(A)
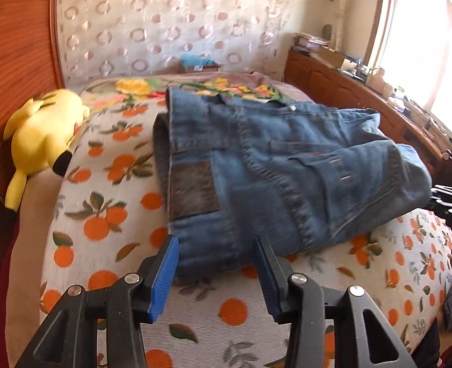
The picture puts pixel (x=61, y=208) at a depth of 14.3 cm.
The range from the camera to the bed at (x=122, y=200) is 16.3 cm.
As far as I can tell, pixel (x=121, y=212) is 15.4 cm from the camera.
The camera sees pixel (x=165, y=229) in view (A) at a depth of 15.1 cm.
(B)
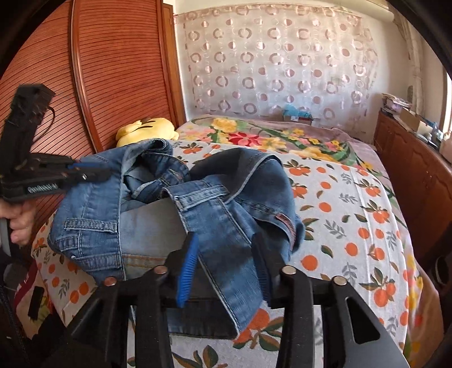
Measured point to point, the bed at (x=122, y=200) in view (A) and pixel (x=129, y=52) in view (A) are 183.0 cm apart.
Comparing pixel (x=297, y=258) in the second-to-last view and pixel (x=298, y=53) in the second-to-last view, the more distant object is pixel (x=298, y=53) in the second-to-last view.
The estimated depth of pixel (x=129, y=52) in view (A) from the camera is 135.1 cm.
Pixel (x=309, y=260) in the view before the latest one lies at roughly 17.6 cm from the camera.
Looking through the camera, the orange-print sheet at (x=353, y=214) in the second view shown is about 31.0 cm away.
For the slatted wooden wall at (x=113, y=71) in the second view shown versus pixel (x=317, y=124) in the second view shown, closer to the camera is the slatted wooden wall at (x=113, y=71) in the second view shown.
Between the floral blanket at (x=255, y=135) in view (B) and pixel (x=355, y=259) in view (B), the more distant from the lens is the floral blanket at (x=255, y=135) in view (B).
